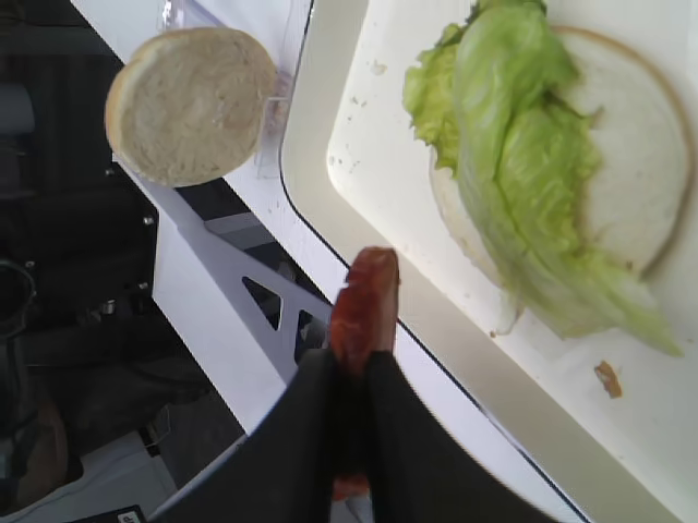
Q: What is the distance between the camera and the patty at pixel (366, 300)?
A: about 114 mm
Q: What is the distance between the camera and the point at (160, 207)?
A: about 412 mm
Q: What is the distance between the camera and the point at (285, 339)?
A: about 480 mm
